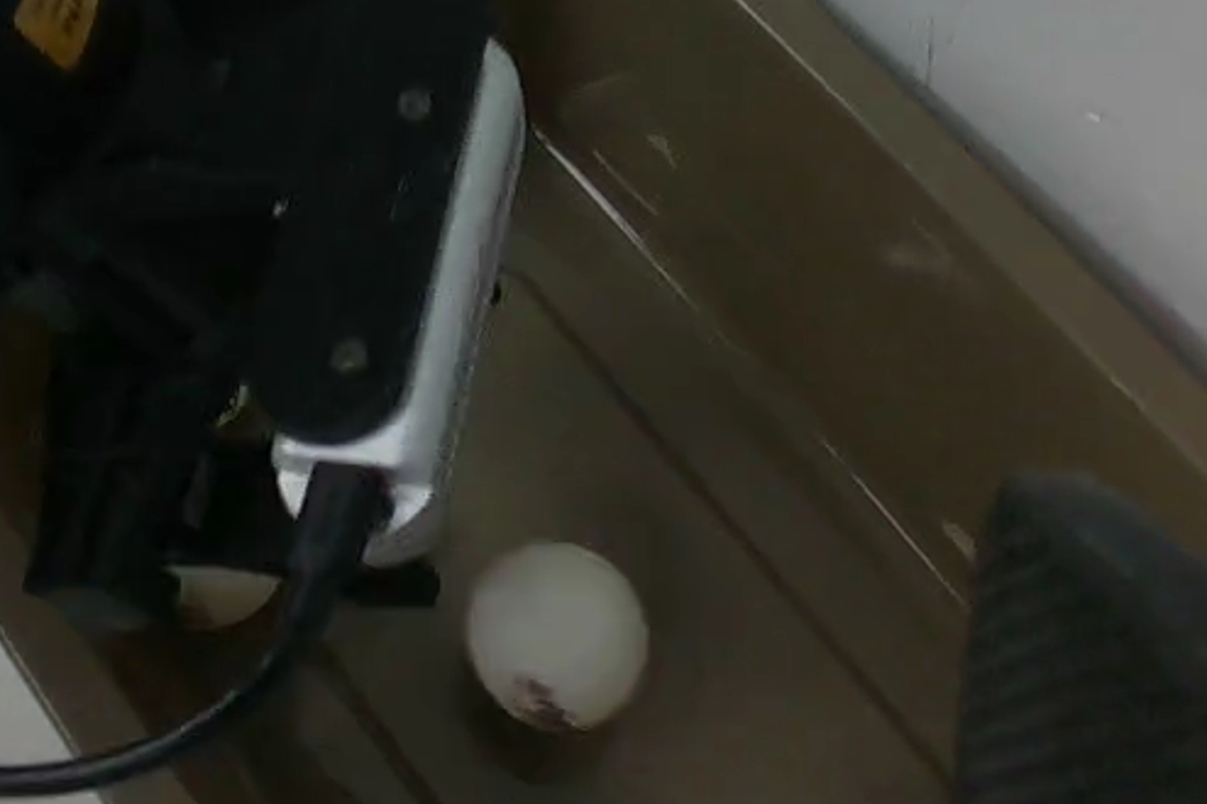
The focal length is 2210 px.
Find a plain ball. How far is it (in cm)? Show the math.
Pixel: (555, 624)
Opposite edges: (557, 543), (557, 729)
Span in pixels = 729 − 543 = 186 px
True span ≈ 4.1 cm
Distance from the camera = focal length × true span / span in pixels = 2210 × 4.1 / 186 = 48.7 cm
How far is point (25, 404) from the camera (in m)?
0.520
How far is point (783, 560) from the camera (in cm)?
53.7
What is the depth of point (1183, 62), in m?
0.443
